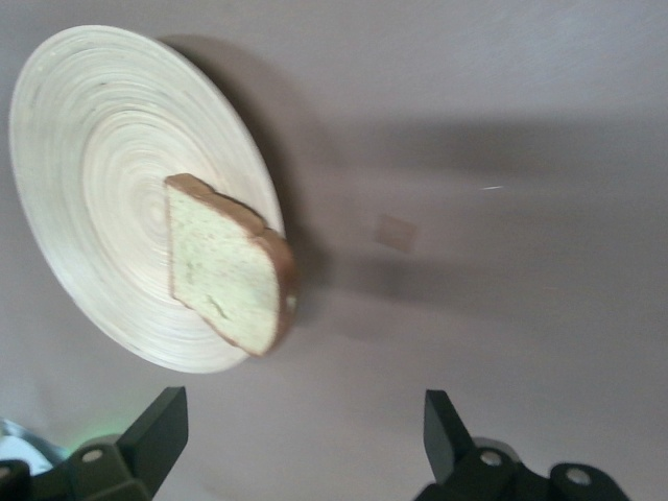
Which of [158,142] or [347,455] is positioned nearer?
[158,142]

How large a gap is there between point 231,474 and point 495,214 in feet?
1.470

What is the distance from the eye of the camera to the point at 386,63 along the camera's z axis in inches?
10.01

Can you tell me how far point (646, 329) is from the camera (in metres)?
0.249

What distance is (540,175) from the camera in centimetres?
24.2

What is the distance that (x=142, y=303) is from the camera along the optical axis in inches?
16.13

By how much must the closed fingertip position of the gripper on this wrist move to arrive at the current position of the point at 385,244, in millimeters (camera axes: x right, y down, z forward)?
(47, -65, 136)

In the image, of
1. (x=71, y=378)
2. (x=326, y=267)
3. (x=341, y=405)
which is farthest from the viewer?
(x=71, y=378)

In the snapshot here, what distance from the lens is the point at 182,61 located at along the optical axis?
0.269 meters

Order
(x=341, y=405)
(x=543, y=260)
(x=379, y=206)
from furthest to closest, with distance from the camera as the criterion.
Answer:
(x=341, y=405) > (x=379, y=206) > (x=543, y=260)

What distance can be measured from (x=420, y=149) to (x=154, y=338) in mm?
318

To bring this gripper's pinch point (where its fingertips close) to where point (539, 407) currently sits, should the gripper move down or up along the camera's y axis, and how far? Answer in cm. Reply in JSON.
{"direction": "down", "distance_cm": 5.6}

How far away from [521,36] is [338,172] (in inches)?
5.48

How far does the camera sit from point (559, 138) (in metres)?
0.231

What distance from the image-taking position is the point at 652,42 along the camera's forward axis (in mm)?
201

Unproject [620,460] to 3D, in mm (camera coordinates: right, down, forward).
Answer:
(203, 150, 287)

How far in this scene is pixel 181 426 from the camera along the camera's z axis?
14.6cm

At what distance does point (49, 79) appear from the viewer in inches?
12.99

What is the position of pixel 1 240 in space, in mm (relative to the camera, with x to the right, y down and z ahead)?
(-434, -15, 518)

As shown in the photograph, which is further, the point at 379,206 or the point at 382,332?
the point at 382,332

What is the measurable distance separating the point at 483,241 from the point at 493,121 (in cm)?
7.7

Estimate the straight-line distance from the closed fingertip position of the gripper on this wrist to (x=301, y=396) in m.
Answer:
0.248

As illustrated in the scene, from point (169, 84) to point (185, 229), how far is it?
10.8 centimetres

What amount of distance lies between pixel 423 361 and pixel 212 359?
18.9cm

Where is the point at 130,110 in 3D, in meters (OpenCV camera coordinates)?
(-0.168, -0.116, 0.326)

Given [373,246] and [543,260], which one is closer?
[543,260]

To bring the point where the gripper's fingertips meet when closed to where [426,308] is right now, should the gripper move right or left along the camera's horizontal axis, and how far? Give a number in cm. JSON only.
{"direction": "right", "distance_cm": 7.9}
